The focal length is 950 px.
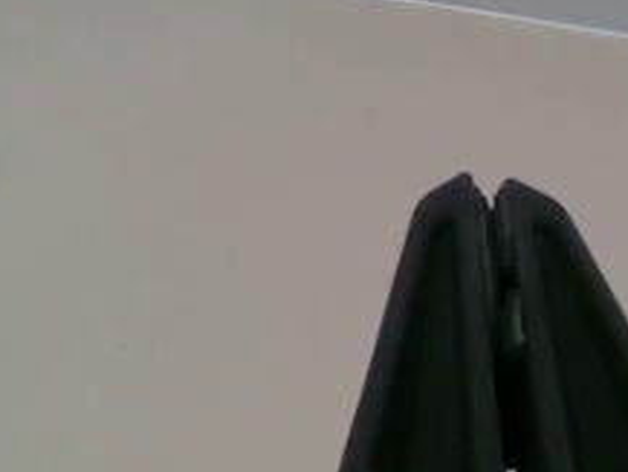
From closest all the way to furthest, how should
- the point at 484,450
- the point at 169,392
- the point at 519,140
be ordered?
1. the point at 484,450
2. the point at 169,392
3. the point at 519,140

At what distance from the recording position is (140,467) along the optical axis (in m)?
0.392

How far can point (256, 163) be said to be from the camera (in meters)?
0.542

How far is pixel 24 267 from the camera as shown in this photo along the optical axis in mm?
482

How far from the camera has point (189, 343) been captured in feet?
1.445

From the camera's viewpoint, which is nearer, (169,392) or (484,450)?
(484,450)

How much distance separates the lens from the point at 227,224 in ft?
1.650

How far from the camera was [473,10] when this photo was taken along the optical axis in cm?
72.1

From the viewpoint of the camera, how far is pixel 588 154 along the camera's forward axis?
547 millimetres

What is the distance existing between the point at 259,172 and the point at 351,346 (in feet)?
0.465

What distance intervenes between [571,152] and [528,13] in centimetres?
19.9

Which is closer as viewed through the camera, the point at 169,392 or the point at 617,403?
the point at 617,403

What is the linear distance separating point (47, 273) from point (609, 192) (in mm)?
304

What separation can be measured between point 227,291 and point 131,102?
7.15 inches

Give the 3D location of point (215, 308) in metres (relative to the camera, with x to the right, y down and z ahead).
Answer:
(-0.046, 0.035, 0.457)

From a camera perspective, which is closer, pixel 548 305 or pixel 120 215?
pixel 548 305

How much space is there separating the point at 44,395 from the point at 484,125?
0.983ft

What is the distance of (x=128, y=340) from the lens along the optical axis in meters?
0.443

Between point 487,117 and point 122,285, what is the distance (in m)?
0.246

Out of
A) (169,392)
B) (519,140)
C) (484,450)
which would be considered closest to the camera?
(484,450)

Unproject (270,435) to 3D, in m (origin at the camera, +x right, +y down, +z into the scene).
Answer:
(-0.017, 0.085, 0.401)

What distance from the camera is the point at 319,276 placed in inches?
18.55

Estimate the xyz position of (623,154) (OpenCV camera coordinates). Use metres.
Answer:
(0.187, -0.048, 0.548)
